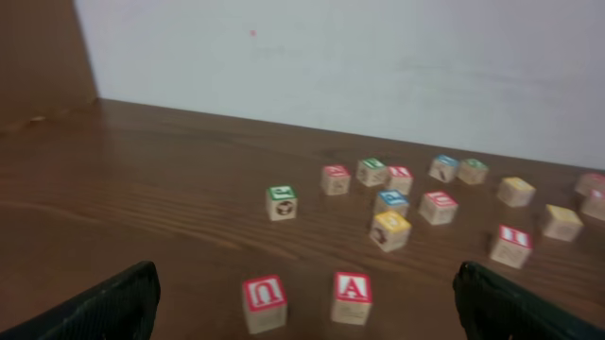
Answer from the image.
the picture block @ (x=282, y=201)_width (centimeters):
4
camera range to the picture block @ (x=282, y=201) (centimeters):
36
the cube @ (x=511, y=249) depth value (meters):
0.33
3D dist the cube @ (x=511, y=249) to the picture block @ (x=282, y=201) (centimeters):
26
